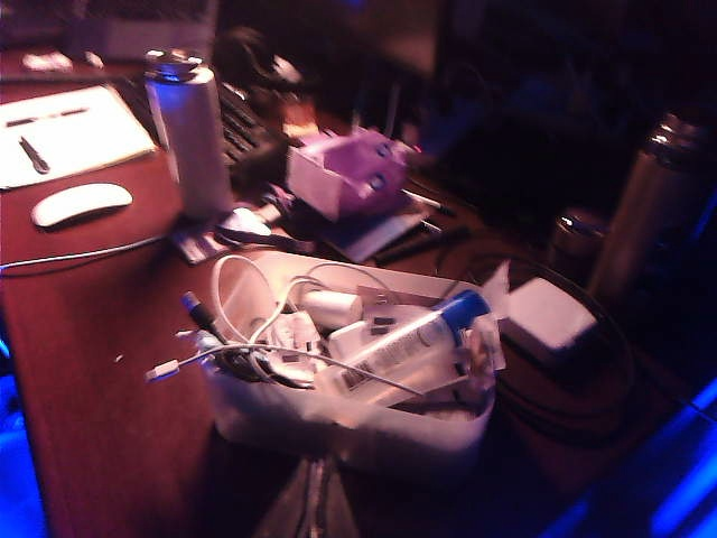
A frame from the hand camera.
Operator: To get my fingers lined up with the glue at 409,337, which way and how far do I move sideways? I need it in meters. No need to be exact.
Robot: right 0.04
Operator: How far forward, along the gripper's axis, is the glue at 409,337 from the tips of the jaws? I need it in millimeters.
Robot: 246
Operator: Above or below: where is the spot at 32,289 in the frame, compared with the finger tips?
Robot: above
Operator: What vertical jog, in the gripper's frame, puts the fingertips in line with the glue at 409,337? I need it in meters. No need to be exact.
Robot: down 0.17
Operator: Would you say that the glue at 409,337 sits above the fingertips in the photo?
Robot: yes
